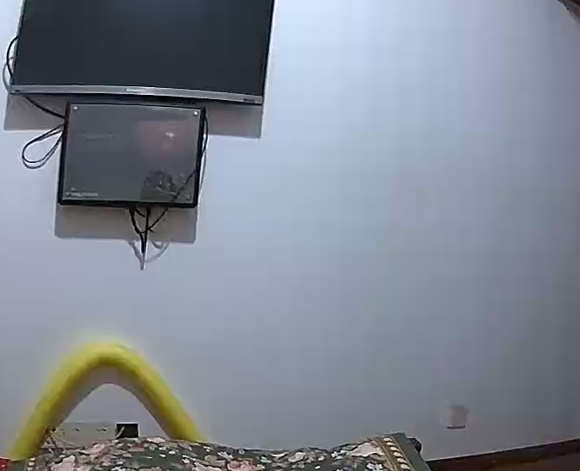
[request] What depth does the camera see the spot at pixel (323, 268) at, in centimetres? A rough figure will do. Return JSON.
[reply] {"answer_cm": 164}
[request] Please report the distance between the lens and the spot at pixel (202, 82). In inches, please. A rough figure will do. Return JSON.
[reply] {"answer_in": 57}
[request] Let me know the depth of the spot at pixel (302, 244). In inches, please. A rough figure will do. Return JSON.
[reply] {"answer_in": 64}
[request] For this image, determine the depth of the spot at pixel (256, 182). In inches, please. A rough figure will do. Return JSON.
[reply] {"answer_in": 62}
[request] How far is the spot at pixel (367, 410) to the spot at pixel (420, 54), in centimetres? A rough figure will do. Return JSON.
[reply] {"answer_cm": 123}
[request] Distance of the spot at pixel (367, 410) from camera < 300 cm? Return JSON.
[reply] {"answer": true}
